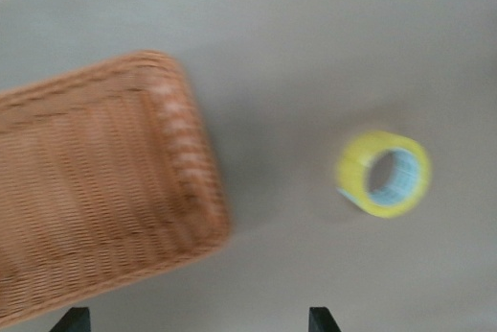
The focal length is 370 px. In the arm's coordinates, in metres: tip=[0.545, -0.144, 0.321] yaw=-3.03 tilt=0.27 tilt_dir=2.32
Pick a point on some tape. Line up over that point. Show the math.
Tape: at (384, 174)
Going straight down, the gripper lands at: (175, 158)
Error right in the image ≈ 0.277 m
Error up in the image ≈ -0.042 m
Image right, in the arm's axes = (cos(yaw), sin(yaw)) = (cos(-3.03), sin(-3.03)) = (-0.994, -0.111)
Image up, in the arm's axes = (-sin(yaw), cos(yaw)) = (0.111, -0.994)
Move = error right * image right + error up * image up = 0.277 * (-0.994, -0.111) + (-0.042) * (0.111, -0.994) = (-0.280, 0.011) m
Goal = tip + move = (0.545, -0.144) + (-0.280, 0.011) = (0.265, -0.133) m
Length of the move = sqrt((-0.280)^2 + 0.011^2) = 0.280 m
Lined up already (within 0.02 m)? 0.280 >= 0.02, so no
